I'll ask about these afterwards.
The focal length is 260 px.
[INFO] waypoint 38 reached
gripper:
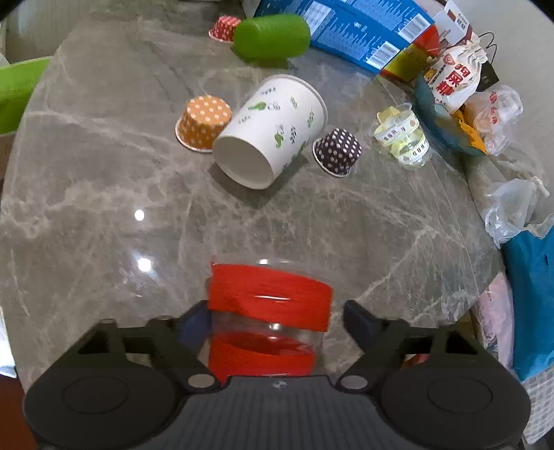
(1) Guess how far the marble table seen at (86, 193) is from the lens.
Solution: ~142 mm
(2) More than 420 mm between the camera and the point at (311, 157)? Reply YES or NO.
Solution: NO
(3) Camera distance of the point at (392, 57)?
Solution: ~393 mm
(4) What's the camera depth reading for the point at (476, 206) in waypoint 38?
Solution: ~440 mm
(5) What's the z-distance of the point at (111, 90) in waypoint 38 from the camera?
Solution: ~171 mm
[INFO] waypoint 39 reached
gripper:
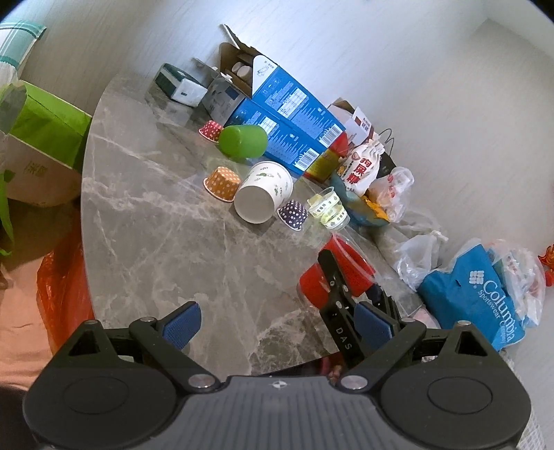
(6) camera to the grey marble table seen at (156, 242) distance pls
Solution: ~196 mm
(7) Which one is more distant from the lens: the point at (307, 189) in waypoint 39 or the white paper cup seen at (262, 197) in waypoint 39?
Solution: the point at (307, 189) in waypoint 39
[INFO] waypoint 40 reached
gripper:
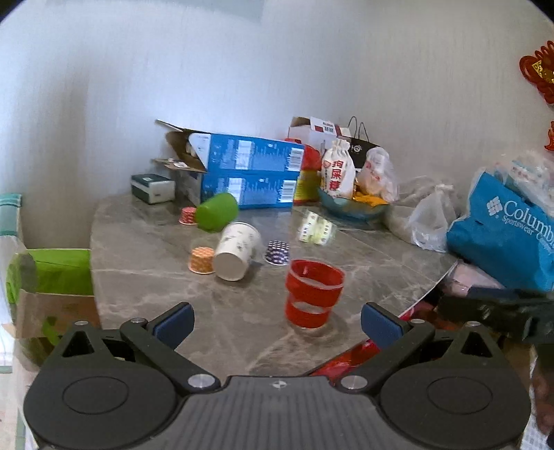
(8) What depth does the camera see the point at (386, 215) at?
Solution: ~743 mm
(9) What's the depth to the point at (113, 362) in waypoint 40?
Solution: ~59 mm
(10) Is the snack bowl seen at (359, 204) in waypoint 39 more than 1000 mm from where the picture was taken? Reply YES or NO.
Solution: NO
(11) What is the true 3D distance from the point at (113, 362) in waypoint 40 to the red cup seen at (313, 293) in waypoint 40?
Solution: ~235 mm
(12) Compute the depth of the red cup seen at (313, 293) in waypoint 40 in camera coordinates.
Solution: ~276 mm
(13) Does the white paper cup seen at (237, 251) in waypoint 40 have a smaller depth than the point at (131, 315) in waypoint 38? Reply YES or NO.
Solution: NO
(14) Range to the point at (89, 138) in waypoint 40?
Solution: ~567 mm
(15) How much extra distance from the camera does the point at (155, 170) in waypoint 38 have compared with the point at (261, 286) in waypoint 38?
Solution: ~52 mm
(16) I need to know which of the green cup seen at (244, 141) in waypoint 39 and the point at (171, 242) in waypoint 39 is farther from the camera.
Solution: the green cup seen at (244, 141) in waypoint 39
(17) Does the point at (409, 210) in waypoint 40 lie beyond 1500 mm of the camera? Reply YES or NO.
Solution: NO
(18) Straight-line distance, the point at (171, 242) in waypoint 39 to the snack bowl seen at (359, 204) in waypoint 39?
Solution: ~583 mm
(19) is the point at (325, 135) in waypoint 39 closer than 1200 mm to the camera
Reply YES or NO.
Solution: YES
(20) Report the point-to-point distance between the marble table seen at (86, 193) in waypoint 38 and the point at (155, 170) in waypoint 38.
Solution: ~55 mm
